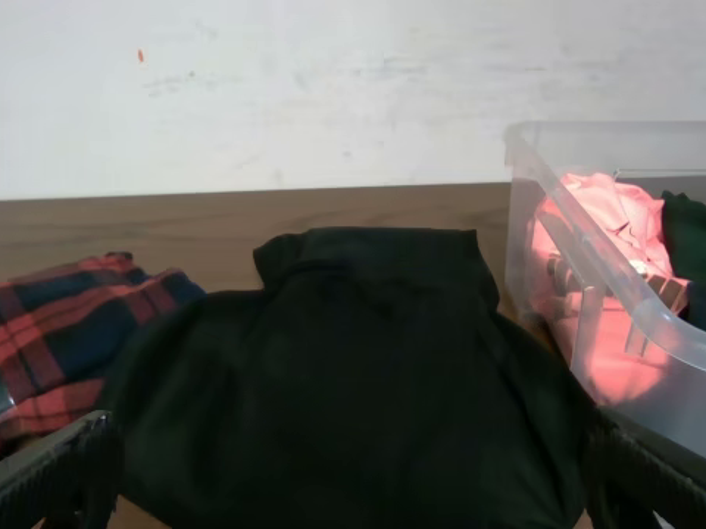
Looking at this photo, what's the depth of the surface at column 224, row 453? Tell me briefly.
Around 233 mm.
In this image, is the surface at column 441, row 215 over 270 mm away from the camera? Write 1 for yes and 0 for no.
1
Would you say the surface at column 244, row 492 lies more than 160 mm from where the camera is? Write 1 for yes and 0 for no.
1
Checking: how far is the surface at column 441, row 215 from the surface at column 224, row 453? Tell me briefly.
Straight line: 385 mm.
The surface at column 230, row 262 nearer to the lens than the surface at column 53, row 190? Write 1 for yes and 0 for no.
1
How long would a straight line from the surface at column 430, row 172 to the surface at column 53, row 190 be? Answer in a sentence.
It comes to 477 mm.
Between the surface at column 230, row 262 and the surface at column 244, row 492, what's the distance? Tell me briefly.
Looks like 274 mm.
